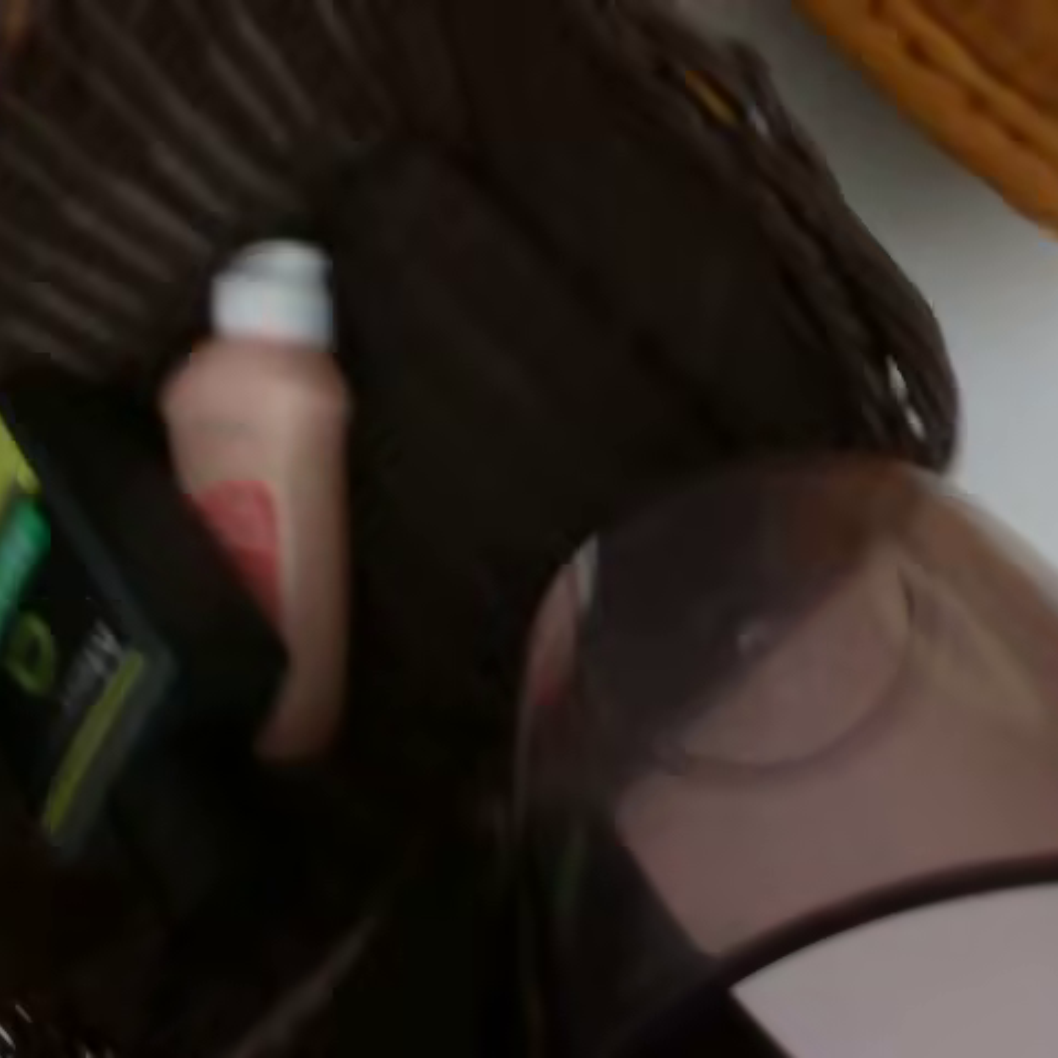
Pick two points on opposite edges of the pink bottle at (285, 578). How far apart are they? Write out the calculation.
Physical span ≈ 11.3 cm
Opposite edges: (231, 265), (316, 751)
Apparent span = sqrt((316 - 231)^2 + (751 - 265)^2) = 493 px
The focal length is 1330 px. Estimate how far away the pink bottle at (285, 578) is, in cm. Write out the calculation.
Depth = focal length * physical span / apparent span = 1330 * 11.3 / 493 = 30.5 cm
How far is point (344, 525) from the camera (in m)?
0.31
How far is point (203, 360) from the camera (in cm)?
30.5
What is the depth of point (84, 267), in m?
0.31
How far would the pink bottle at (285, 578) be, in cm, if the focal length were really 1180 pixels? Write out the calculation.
Depth = focal length * physical span / apparent span = 1180 * 11.3 / 493 = 27.0 cm
